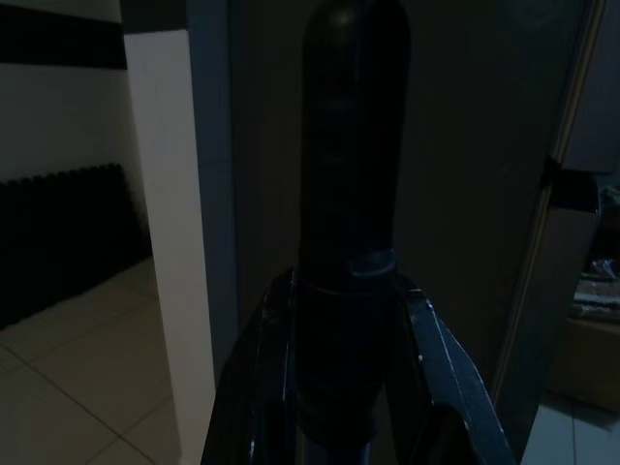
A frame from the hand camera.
- What distance is there between pixel (206, 201) and pixel (401, 422) in m?
- ~0.554 m.
- What distance is there between pixel (246, 198) and pixel (420, 397) in m?
- ~0.574 m.
- What distance is there between pixel (314, 146) and pixel (187, 315) in m?
- ~0.684 m.
- Tell me if pixel (401, 422) is nearer to the camera than 0.092 m.
- Yes.
- Pixel (314, 146) is how far from the camera in m?
- ~0.073 m.
- Pixel (212, 110) closer than 0.3 m to the lens?
- No.
- For this image, determine the depth of pixel (246, 198). Give it in m.
- ~0.620 m.
